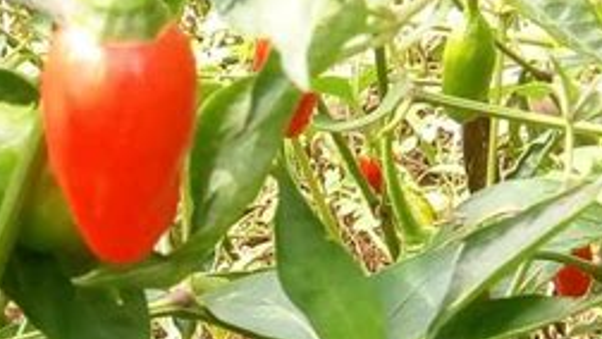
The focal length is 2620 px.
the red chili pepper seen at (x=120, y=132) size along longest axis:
0.03 m
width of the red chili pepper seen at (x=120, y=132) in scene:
0.02 m
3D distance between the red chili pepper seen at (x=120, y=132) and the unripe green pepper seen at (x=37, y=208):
0.04 m
